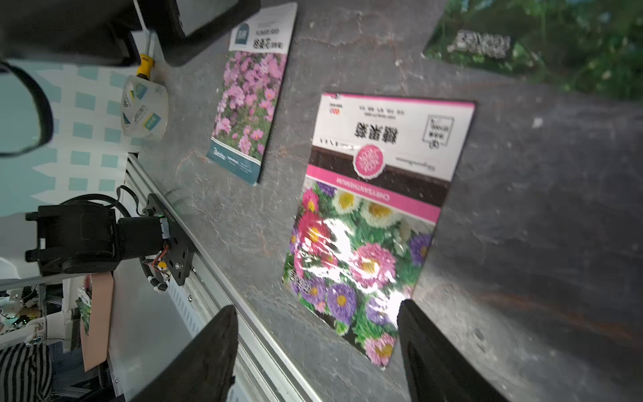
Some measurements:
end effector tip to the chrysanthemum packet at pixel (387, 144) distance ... 0.12 meters
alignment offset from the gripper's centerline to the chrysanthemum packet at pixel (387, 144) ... 0.05 meters right / 0.05 meters up
